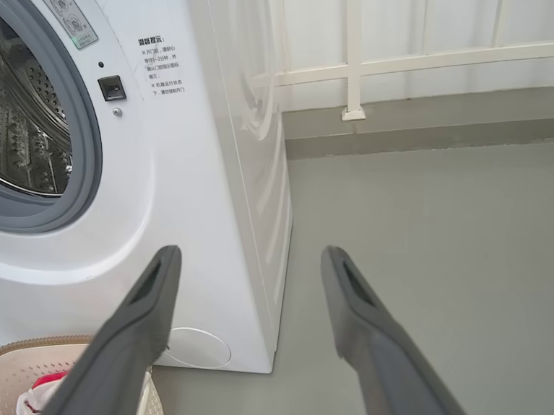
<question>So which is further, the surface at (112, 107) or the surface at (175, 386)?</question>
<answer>The surface at (175, 386)</answer>
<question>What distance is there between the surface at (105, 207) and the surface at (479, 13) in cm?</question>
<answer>Around 115 cm</answer>
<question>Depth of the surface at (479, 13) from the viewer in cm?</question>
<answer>Around 104 cm</answer>
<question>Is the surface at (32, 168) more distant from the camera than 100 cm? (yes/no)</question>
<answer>No</answer>
